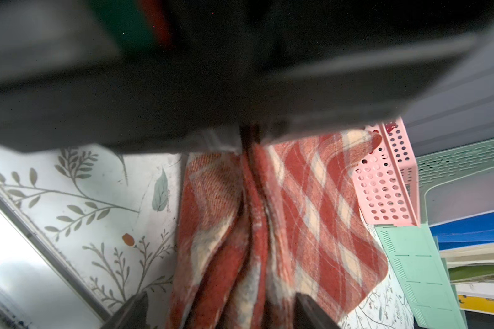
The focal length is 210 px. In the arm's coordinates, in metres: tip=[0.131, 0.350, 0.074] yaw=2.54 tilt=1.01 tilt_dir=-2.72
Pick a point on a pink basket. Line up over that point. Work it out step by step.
Pink basket: pixel (386, 174)
Spot straight below the gripper: (223, 304)
Gap right in the image ≈ 0.391 m
Gap up in the image ≈ 0.166 m
Image right, in the arm's axes = (cos(yaw), sin(yaw)) = (cos(2.54), sin(2.54)) = (-0.824, 0.566)
Image up, in the arm's axes = (-sin(yaw), cos(yaw)) = (-0.566, -0.824)
Move = gap right × image right + gap up × image up = 0.391 × (-0.824, 0.566) + 0.166 × (-0.566, -0.824) = (-0.416, 0.085) m
Target = tip + move = (0.131, 0.350) + (-0.416, 0.085) = (-0.285, 0.435) m
Distance to move = √((-0.416)² + 0.085²) = 0.425 m
Lined up before the move (within 0.02 m)? 0.425 ≥ 0.02, so no
